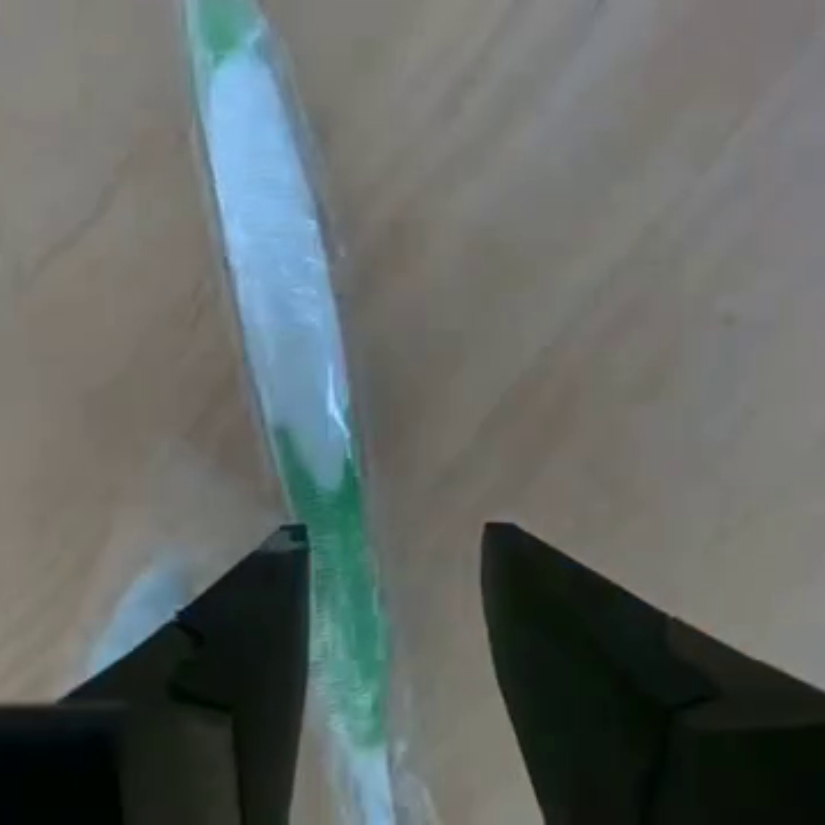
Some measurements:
Approach-axis distance from fingertips to the green-and-white toothbrush seen at (292, 344), please.
=> 1.6cm
How far left/right must the TCP travel to sit in line with the green-and-white toothbrush seen at (292, 344)?
=> 1.5cm left
